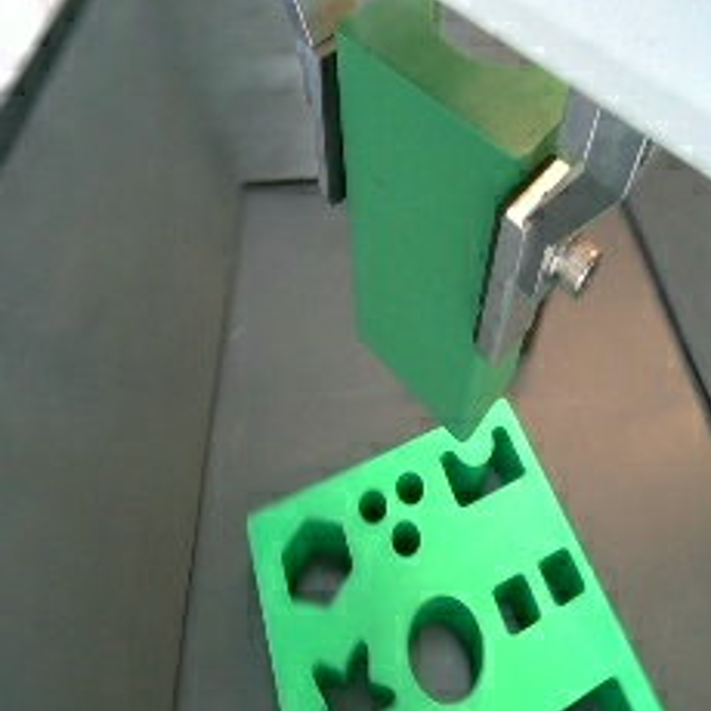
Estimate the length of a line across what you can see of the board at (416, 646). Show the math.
Real span ≈ 23.0 cm
Opposite edges: (280, 709), (588, 567)
Span in the image = √((588 - 280)² + (709 - 567)²) = 339 px
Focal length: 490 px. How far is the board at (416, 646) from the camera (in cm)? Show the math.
Depth = focal length · real span / span in the image = 490 · 23.0 / 339 = 33.2 cm
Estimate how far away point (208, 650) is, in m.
0.37
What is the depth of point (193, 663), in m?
0.37
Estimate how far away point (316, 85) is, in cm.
14.5
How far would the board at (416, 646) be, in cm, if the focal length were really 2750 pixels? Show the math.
Depth = focal length · real span / span in the image = 2750 · 23.0 / 339 = 186.6 cm
